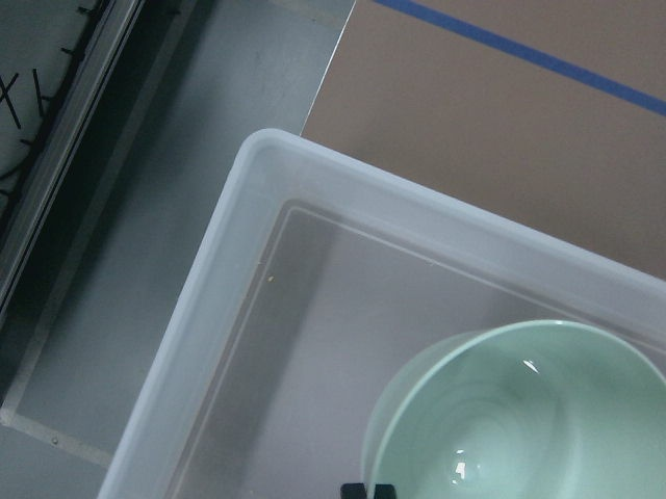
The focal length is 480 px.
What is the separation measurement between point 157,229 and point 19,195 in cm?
28.8

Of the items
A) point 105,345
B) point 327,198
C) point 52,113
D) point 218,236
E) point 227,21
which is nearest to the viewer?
point 218,236

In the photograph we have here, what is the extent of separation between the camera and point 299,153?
22.3 centimetres

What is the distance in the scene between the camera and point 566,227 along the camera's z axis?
319mm

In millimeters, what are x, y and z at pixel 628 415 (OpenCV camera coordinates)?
(124, 69, 203)

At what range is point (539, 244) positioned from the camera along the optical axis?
21.8 cm

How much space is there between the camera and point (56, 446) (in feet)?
3.59

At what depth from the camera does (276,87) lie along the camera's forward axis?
117.0 cm

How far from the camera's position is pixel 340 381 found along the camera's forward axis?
12.13 inches

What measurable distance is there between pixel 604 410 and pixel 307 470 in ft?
0.58

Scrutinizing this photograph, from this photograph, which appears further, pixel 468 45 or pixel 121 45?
pixel 121 45

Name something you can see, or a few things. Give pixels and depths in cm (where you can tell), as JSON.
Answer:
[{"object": "pale mint-green round bowl", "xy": [520, 415]}, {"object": "translucent frosted-white rectangular plastic box", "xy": [311, 176], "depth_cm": 25.9}]

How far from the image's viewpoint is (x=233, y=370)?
30.8 cm

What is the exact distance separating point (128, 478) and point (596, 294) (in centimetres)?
26.1

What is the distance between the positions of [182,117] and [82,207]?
0.32 metres

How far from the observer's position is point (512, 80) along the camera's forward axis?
0.33m

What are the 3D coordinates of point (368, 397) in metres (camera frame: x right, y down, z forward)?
(0.022, 0.092, 0.307)

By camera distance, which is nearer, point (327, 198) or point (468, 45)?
point (327, 198)
